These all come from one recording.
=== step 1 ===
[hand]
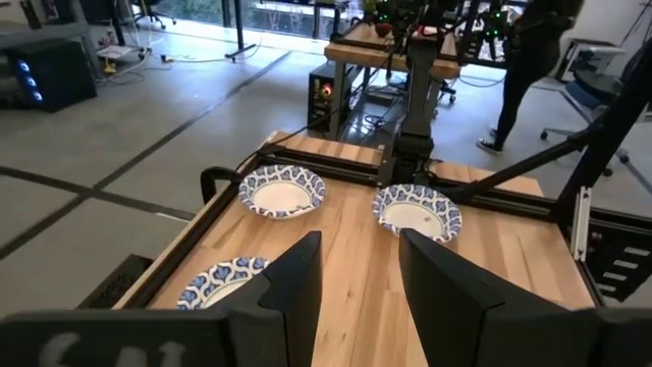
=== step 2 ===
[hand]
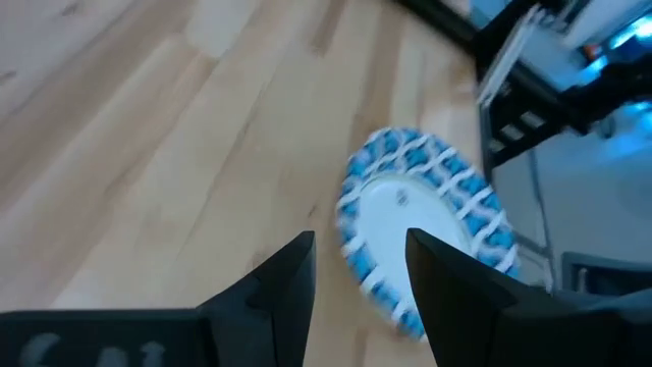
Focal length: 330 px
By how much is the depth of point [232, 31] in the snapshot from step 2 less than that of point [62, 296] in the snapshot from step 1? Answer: 1.17 m
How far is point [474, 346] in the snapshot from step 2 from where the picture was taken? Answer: 0.07 m
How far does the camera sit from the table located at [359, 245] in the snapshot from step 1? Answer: 0.66 m
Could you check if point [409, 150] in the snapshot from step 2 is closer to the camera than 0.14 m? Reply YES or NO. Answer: NO
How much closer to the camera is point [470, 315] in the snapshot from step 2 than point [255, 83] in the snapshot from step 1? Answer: 3.85 m
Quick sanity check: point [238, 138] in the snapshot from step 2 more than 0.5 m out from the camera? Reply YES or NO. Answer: NO
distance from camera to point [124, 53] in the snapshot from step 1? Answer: 4.25 m
